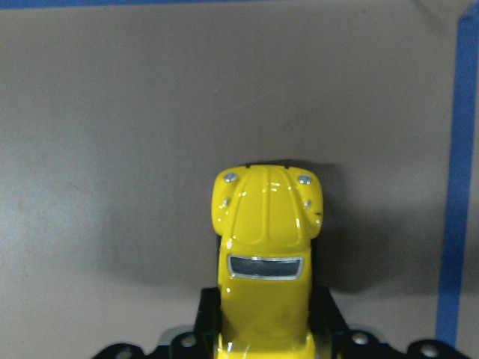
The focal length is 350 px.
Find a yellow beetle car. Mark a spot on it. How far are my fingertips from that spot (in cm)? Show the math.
Where the fingertips would meet: pixel (268, 305), depth ≈ 16.0 cm
Yellow beetle car: pixel (266, 206), depth ≈ 14.3 cm
Ahead = object depth - fingertip depth = 14.3 - 16.0 = -1.7 cm
Right of the fingertips ≈ -0.2 cm
Down from the fingertips ≈ -4.7 cm
Straight-line distance = sqrt(ahead^2 + right^2 + down^2) = sqrt((-1.7)^2 + (-0.2)^2 + (-4.7)^2) = 5.0 cm
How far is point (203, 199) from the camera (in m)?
0.172
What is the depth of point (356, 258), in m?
0.171
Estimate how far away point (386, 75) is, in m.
0.159
